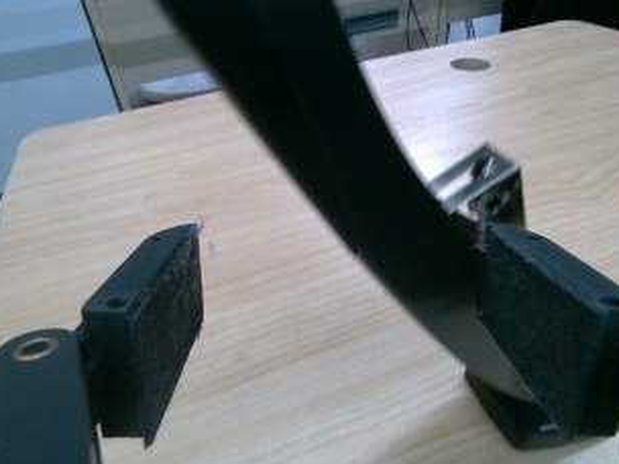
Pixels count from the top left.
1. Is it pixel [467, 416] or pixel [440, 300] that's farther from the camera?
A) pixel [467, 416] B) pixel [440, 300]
A
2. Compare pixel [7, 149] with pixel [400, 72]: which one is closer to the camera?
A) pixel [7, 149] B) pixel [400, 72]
B
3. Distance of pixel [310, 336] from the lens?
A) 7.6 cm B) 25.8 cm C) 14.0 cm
B
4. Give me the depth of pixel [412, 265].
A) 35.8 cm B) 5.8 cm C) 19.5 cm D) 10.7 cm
D
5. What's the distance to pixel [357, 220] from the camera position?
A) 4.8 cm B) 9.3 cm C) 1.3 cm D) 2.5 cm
B
